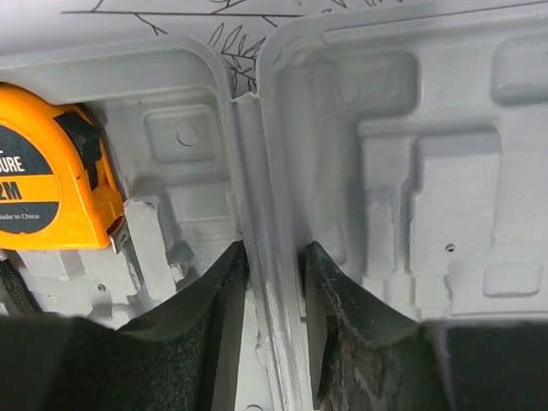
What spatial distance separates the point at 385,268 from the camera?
145mm

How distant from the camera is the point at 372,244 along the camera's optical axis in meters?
0.141

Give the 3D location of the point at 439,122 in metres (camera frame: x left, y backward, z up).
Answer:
(-0.053, -0.125, 0.026)

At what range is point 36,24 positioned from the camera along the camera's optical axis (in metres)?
0.136

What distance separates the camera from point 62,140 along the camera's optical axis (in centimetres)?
12.3

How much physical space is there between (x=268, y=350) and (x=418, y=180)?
3.49 inches

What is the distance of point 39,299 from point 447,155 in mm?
175

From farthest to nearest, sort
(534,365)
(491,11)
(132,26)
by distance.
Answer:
(132,26), (491,11), (534,365)

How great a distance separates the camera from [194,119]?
0.134 meters

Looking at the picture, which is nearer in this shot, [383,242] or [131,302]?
[383,242]

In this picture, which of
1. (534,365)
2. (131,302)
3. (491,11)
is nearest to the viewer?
(534,365)

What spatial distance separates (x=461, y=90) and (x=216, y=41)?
8.0 cm

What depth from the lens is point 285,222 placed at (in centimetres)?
13.2

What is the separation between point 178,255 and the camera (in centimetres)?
15.2

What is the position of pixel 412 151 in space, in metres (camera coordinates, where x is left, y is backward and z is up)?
(-0.045, -0.127, 0.017)

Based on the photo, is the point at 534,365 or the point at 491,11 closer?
the point at 534,365

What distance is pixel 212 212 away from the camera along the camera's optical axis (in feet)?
0.482

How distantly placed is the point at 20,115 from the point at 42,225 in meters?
0.038

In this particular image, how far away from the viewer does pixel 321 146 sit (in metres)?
0.133

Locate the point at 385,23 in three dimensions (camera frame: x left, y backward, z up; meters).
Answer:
(-0.030, -0.107, 0.049)

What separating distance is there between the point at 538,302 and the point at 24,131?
188mm

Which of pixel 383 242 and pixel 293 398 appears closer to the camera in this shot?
pixel 383 242
